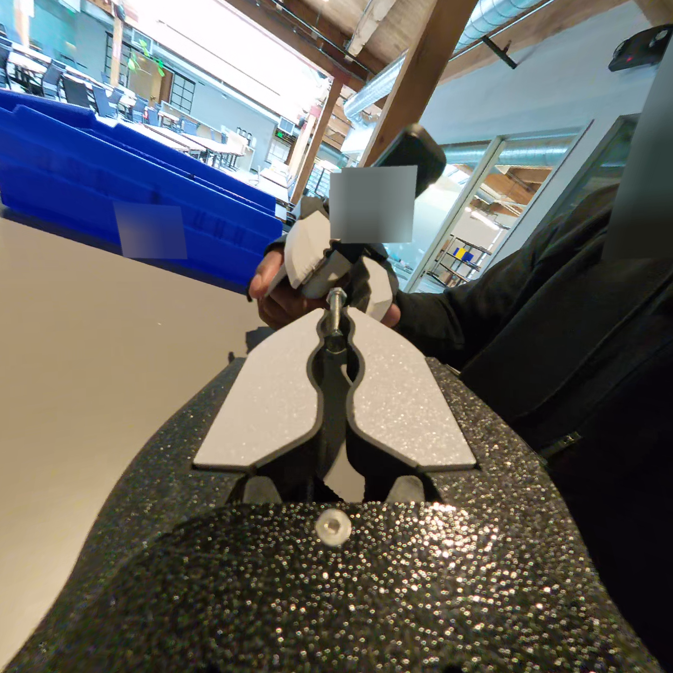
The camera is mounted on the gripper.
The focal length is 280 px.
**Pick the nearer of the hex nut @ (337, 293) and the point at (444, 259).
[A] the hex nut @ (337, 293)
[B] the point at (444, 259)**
[A]

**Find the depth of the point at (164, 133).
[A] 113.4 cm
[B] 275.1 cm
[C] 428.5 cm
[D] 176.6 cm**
[C]

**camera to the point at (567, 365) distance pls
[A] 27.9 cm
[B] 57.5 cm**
[A]

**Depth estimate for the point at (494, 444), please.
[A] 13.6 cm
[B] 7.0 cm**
[B]

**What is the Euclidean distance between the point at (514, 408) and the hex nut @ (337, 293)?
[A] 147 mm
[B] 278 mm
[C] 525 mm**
[B]

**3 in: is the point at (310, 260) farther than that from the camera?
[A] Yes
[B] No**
[A]

